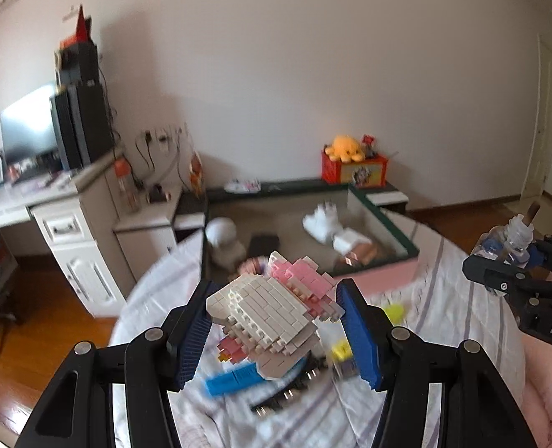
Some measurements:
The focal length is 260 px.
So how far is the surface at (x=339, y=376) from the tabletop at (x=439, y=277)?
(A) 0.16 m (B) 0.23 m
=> (B) 0.23 m
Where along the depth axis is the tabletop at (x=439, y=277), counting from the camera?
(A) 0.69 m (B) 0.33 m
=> (B) 0.33 m
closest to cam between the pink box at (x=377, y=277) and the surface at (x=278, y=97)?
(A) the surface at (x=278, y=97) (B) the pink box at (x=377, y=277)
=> (B) the pink box at (x=377, y=277)
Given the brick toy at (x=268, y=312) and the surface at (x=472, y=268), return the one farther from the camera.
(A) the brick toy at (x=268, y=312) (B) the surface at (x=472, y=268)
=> (B) the surface at (x=472, y=268)
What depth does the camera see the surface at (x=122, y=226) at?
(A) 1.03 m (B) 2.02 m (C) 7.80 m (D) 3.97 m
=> (A) 1.03 m
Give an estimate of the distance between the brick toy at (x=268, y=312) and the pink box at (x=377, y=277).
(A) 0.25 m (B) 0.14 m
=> (A) 0.25 m
